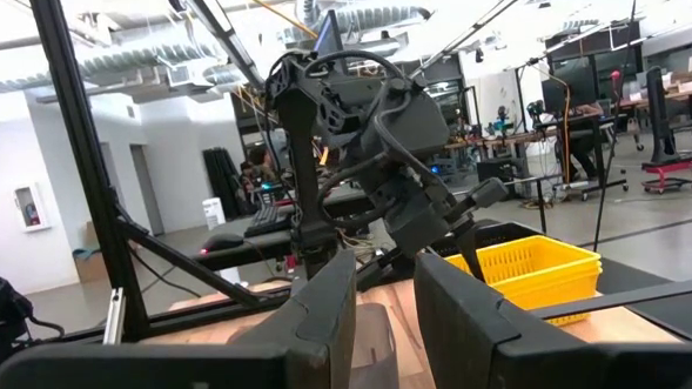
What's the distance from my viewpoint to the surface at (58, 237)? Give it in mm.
Maybe 4073 mm.
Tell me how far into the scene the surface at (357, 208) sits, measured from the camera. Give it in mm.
1116 mm, roughly.
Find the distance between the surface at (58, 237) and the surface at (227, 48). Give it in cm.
Estimated: 279.0 cm.
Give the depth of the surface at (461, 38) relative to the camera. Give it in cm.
I'd say 489.3 cm.
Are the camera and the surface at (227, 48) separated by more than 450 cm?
Nope
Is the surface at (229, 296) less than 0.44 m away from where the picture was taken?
Nope
